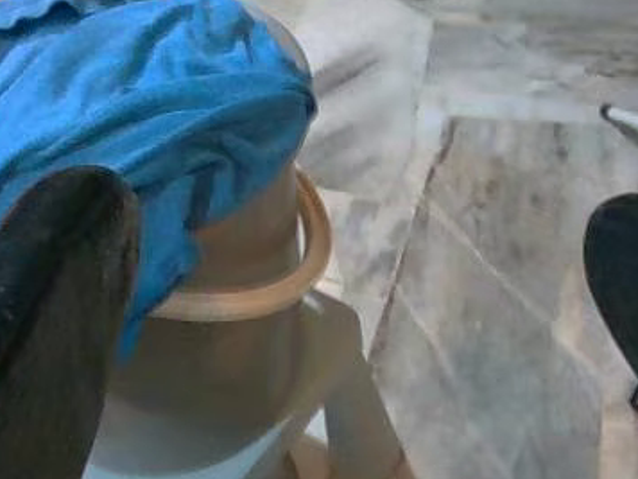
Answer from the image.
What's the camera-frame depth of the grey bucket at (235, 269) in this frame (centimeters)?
Roughly 45.3 centimetres.
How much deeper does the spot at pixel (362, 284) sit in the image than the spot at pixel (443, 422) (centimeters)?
Just about 16.0 centimetres.
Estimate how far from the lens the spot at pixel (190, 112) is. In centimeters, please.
The depth is 38.4 centimetres.
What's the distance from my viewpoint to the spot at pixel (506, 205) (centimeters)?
About 119.7 centimetres from the camera.
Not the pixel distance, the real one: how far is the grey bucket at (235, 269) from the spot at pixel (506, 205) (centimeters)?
Approximately 83.1 centimetres.
